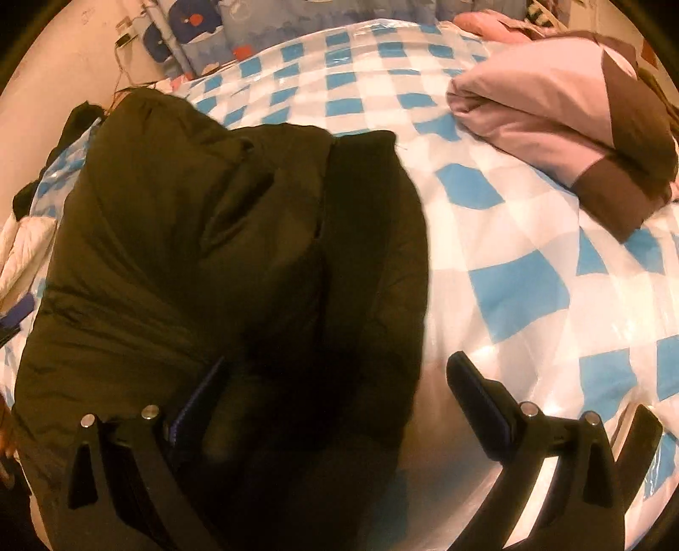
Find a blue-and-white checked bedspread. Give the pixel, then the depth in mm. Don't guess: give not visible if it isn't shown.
<522, 292>, 126 millimeters

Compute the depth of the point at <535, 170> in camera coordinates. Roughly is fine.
The range from the camera to the point at <535, 170> is 182 millimeters.

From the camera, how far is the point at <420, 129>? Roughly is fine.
The photo places the point at <420, 129> at a depth of 256 millimeters.

